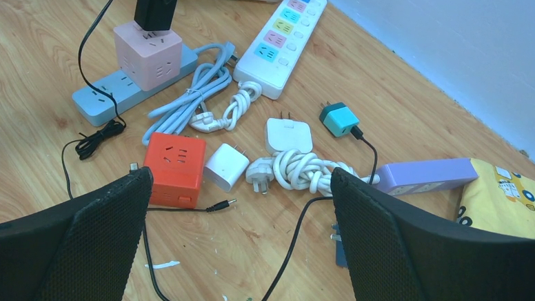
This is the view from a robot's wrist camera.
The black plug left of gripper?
yes
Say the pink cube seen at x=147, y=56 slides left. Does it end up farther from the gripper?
yes
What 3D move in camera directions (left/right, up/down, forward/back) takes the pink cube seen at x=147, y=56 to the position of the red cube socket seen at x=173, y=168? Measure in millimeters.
right: 40, down: 122 and back: 37
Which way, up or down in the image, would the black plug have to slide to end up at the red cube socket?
down
